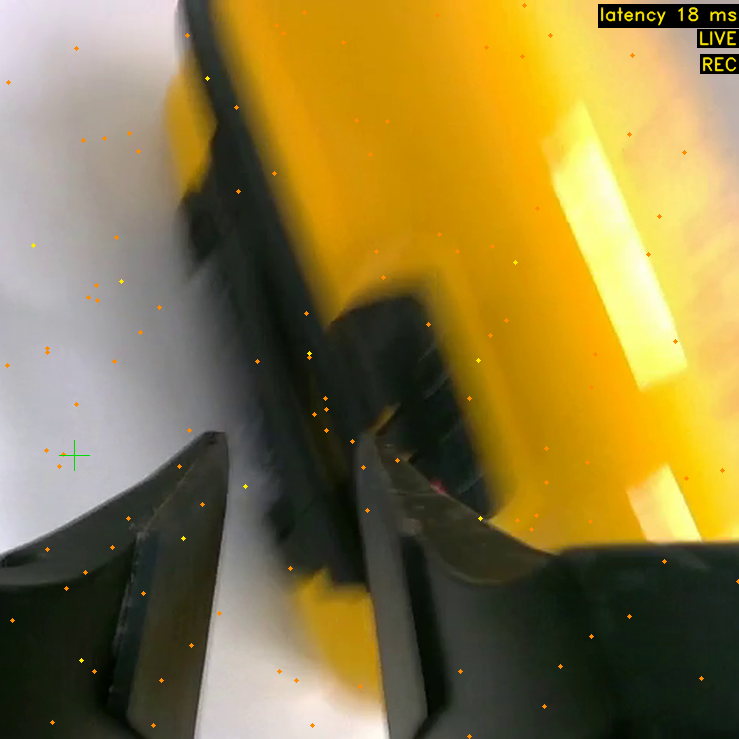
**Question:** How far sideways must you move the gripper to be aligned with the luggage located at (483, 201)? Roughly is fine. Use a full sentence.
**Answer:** Seen from the wrist camera, the luggage located at (483, 201) is offset from the fingertips by 2 inches to the right.

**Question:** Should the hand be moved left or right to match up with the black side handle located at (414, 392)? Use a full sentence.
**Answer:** Relative to the end effector, the black side handle located at (414, 392) falls on the right.

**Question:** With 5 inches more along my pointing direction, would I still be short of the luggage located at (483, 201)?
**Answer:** no

